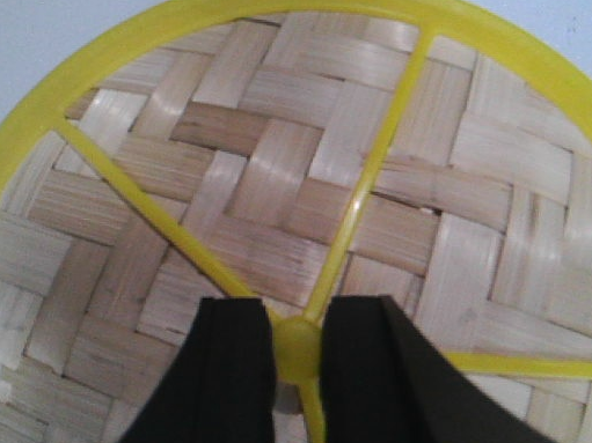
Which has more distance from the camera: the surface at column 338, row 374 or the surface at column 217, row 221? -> The surface at column 217, row 221.
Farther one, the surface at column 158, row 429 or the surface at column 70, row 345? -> The surface at column 70, row 345.
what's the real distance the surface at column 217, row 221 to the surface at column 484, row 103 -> 82 millimetres.
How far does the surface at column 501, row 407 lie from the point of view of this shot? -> 78 millimetres.
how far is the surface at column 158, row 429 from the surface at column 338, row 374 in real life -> 30 millimetres.
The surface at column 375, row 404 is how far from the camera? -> 88 millimetres.
